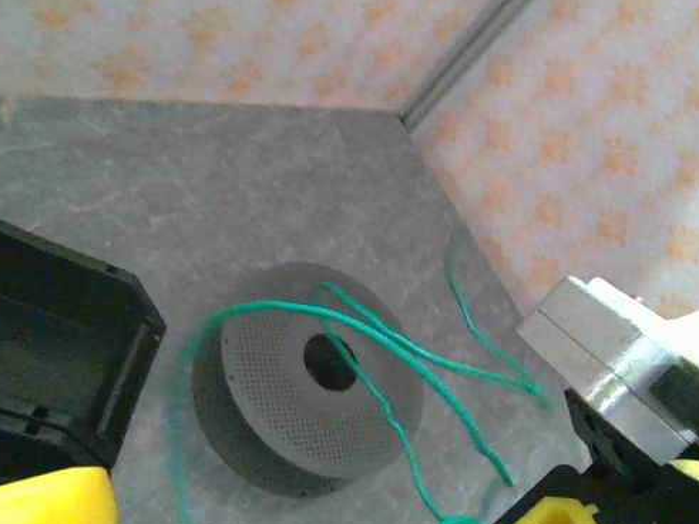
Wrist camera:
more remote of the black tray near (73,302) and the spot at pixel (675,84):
The spot at pixel (675,84).
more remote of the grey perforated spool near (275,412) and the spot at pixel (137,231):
The spot at pixel (137,231).
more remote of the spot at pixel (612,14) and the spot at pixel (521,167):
The spot at pixel (521,167).
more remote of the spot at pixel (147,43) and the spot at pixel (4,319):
The spot at pixel (147,43).
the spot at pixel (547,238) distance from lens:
32.8 in.
